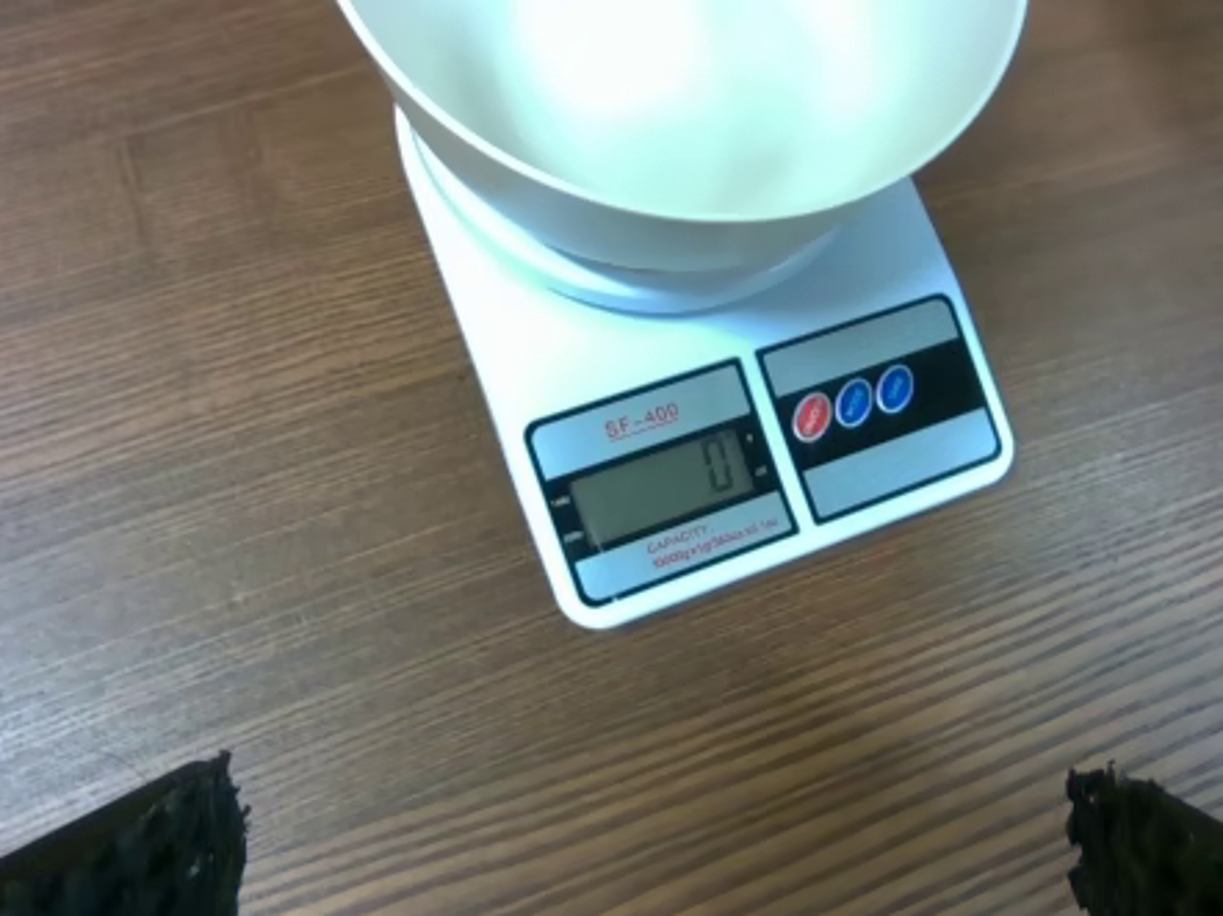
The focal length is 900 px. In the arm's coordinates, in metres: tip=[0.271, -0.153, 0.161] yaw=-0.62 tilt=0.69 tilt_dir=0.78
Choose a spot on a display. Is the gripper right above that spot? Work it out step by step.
Display: pixel (662, 485)
Going straight down, the gripper lands at: (594, 742)
Error right in the image ≈ 0.016 m
Error up in the image ≈ 0.073 m
Image right, in the arm's axes = (cos(yaw), sin(yaw)) = (cos(-0.62), sin(-0.62)) = (0.814, -0.581)
Image up, in the arm's axes = (-sin(yaw), cos(yaw)) = (0.581, 0.814)
Move = error right * image right + error up * image up = 0.016 * (0.814, -0.581) + 0.073 * (0.581, 0.814) = (0.055, 0.050) m
New position = tip + move = (0.271, -0.153) + (0.055, 0.050) = (0.326, -0.103) m
Distance to move = sqrt(0.055^2 + 0.050^2) = 0.074 m
Lined up (within 0.02 m)? 0.074 >= 0.02, so no
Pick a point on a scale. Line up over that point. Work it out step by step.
Scale: pixel (748, 413)
Going straight down, the gripper lands at: (594, 742)
Error right in the image ≈ 0.042 m
Error up in the image ≈ 0.095 m
Image right, in the arm's axes = (cos(yaw), sin(yaw)) = (cos(-0.62), sin(-0.62)) = (0.814, -0.581)
Image up, in the arm's axes = (-sin(yaw), cos(yaw)) = (0.581, 0.814)
Move = error right * image right + error up * image up = 0.042 * (0.814, -0.581) + 0.095 * (0.581, 0.814) = (0.089, 0.053) m
New position = tip + move = (0.271, -0.153) + (0.089, 0.053) = (0.360, -0.100) m
Distance to move = sqrt(0.089^2 + 0.053^2) = 0.104 m
Already lined up (within 0.02 m)? 0.104 >= 0.02, so no
